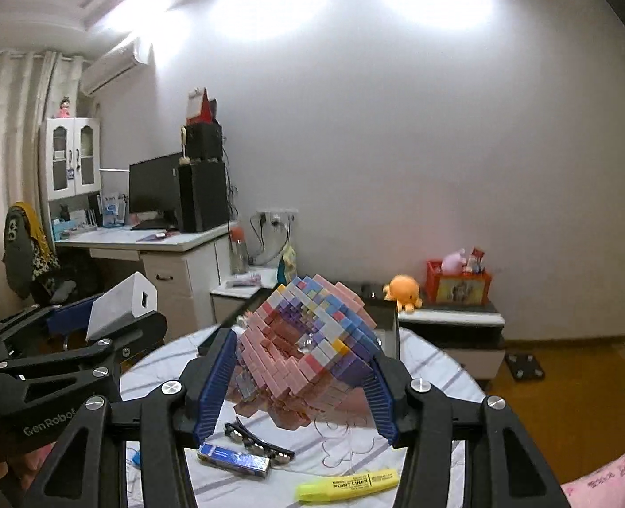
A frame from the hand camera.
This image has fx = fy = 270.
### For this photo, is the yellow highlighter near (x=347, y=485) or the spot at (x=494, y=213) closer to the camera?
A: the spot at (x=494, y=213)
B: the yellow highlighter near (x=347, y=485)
B

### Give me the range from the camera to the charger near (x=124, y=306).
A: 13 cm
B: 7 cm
A

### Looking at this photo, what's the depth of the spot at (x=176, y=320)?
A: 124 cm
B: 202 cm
A

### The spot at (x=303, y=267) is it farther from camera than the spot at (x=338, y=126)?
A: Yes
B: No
A

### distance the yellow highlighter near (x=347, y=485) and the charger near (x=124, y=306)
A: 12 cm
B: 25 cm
B

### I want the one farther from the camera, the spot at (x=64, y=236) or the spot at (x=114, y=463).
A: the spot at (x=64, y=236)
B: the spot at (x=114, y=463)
A

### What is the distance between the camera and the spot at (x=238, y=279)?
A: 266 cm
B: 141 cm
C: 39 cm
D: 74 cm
B

